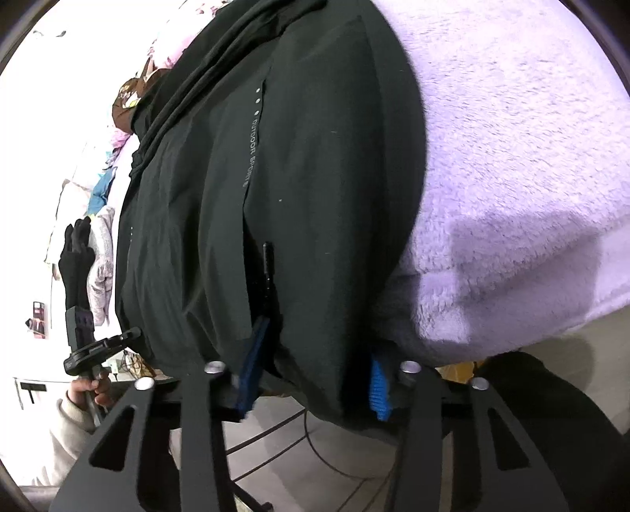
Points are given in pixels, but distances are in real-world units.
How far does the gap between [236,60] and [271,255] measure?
0.786ft

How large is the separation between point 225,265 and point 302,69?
122 mm

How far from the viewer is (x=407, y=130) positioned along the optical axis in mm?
87

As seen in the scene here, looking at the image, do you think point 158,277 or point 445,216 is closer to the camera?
point 445,216

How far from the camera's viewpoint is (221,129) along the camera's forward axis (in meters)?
0.167

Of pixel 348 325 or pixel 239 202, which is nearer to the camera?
pixel 348 325

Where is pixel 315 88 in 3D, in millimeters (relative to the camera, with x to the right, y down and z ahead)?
(2, -86, 98)

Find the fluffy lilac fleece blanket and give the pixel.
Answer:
(532, 158)

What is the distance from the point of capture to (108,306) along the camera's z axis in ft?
1.889

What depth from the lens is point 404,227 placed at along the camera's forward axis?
0.096 metres

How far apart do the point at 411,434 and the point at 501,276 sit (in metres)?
0.072

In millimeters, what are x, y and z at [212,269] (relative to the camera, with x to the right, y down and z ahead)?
(-60, 3, 141)

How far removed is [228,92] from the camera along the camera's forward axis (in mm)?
181

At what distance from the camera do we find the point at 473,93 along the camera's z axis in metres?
0.071

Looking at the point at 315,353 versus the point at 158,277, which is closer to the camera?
the point at 315,353

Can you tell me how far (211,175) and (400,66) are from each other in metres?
0.143

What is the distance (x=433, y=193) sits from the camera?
0.090 meters

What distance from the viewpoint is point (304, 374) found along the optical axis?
10.2 cm
